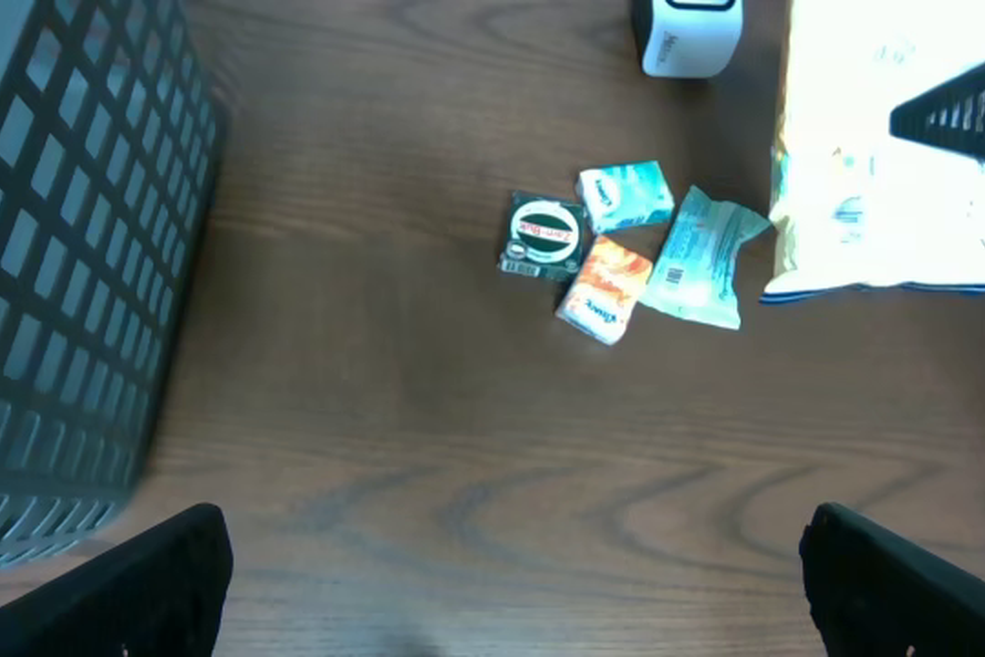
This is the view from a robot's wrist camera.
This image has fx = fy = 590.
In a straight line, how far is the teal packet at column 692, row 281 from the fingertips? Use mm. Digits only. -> 412
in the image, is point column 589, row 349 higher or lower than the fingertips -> higher
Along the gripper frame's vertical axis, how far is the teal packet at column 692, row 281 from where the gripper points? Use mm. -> down by 102
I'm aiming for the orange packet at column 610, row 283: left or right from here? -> right
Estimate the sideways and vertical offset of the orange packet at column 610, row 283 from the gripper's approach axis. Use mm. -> right by 76, then down by 100
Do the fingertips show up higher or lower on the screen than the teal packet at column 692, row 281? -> lower
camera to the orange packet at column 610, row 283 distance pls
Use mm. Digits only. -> 465
